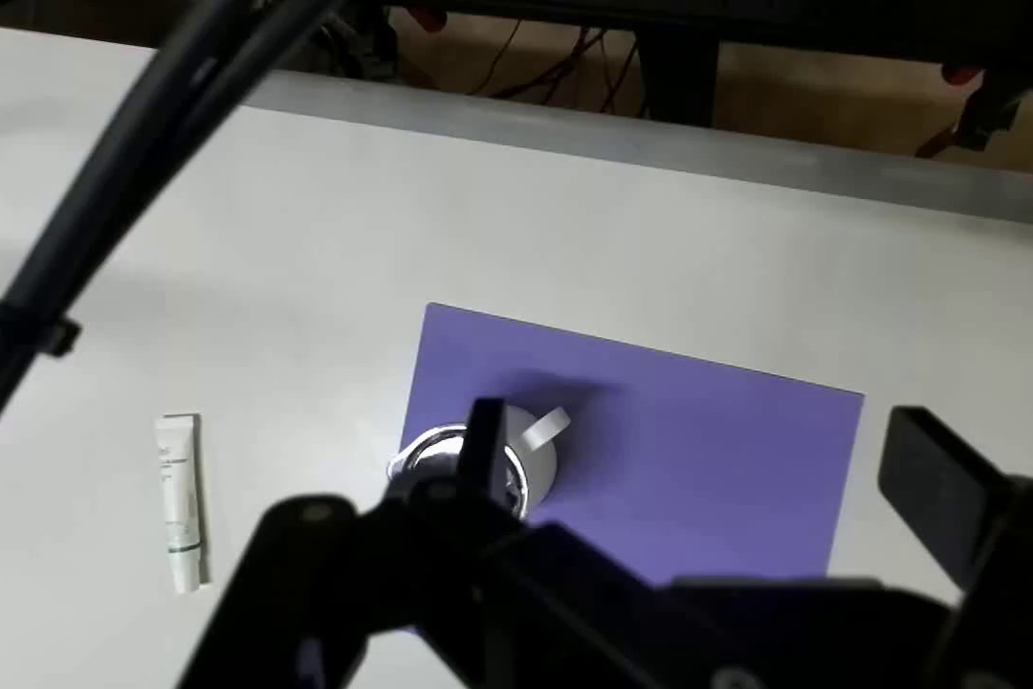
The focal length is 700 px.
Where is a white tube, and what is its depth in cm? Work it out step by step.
Position in the image: (179, 502)
Edges: (175, 415), (181, 592)
Size in pixels = √((181 − 175)² + (592 − 415)²) = 177 px
Real size ≈ 14.2 cm
Depth = focal length × real size ÷ size in pixels = 700 × 14.2 ÷ 177 = 56.2 cm
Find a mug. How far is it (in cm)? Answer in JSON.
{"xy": [543, 469], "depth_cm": 48.0}
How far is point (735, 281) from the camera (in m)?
0.501
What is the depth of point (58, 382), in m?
0.597
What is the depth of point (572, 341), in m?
0.521
